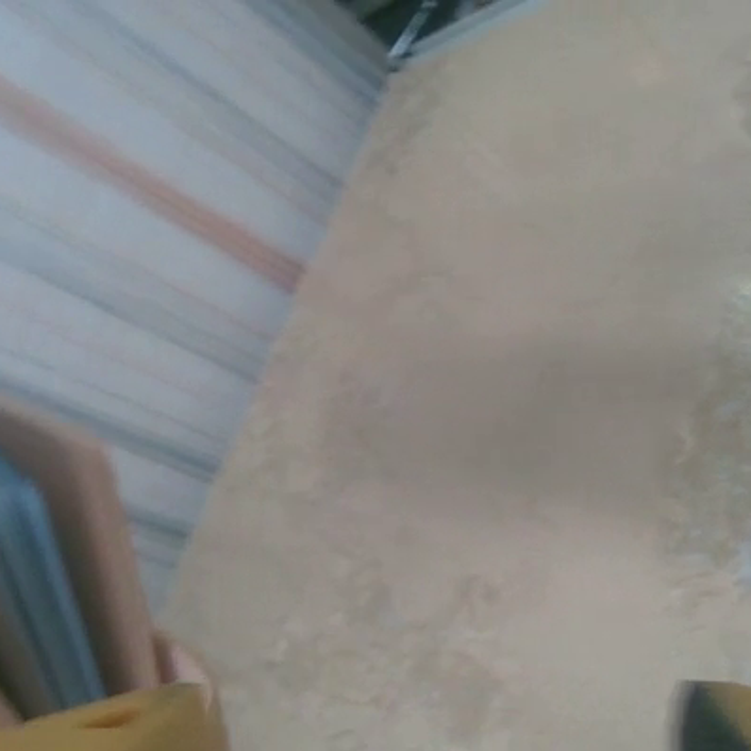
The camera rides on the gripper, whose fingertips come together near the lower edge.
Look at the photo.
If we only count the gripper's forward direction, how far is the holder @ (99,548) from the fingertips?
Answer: about 0.034 meters
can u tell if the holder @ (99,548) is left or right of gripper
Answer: left
